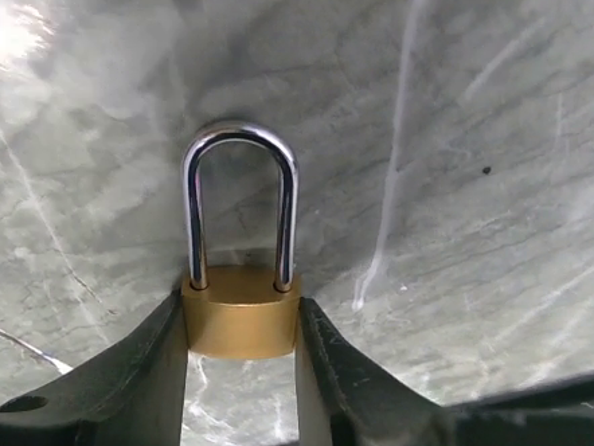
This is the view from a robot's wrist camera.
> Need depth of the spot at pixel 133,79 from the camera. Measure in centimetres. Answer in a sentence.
That's 9.2 cm.
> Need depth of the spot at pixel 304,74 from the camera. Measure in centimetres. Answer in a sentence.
That's 9.6 cm.
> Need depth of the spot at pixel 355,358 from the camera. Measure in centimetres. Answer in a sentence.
That's 10.0 cm.
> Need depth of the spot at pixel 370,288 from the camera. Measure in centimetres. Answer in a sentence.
That's 15.3 cm.
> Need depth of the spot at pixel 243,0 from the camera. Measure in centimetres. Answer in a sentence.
That's 8.4 cm.
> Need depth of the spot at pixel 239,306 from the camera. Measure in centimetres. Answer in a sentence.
That's 12.8 cm.
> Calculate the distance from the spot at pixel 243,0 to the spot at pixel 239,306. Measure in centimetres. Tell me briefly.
Approximately 7.1 cm.
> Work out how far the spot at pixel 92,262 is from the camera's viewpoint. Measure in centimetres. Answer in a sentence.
It's about 13.0 cm away.
